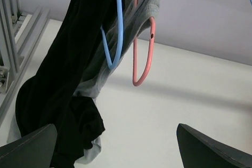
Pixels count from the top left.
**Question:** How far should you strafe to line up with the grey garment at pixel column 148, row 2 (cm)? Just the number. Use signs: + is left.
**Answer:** -3.0

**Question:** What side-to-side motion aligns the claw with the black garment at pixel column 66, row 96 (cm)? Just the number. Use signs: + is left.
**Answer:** 6.4

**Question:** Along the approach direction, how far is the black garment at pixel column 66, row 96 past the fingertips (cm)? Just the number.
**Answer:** 9.6

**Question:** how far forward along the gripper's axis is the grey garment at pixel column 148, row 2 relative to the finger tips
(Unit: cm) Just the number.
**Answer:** 12.1

